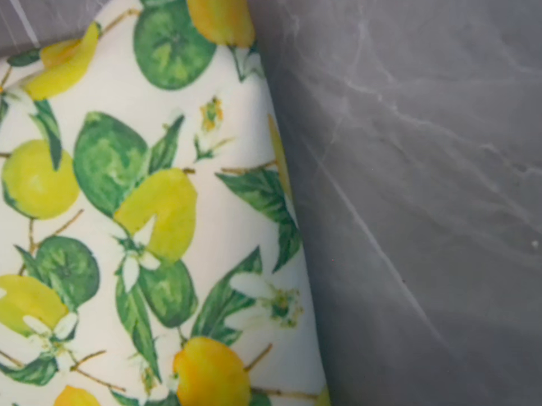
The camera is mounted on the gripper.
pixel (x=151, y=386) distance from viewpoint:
100 mm
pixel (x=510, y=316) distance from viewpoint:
86 mm
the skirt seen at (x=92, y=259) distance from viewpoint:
103 mm
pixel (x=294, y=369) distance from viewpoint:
87 mm
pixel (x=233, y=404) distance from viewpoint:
86 mm
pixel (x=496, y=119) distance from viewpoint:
91 mm
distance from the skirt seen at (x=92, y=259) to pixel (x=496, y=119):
109 mm
